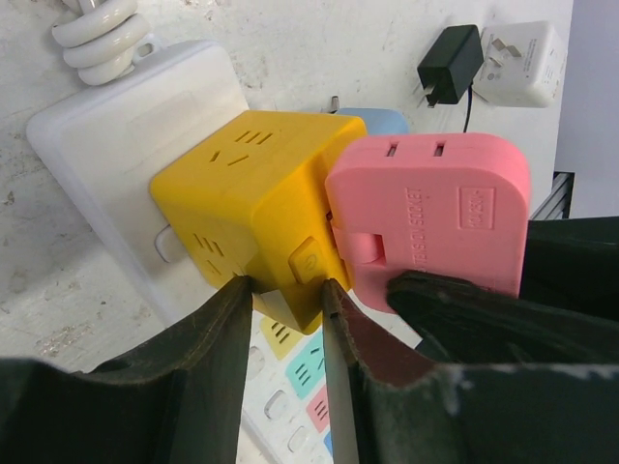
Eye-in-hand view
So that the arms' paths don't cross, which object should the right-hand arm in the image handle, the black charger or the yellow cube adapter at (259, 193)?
The black charger
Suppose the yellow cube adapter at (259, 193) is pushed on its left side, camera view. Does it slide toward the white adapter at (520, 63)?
Yes
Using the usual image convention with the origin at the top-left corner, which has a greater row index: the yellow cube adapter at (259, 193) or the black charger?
The yellow cube adapter
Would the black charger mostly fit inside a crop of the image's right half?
Yes
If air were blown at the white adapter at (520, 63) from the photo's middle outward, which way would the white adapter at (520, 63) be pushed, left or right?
Right
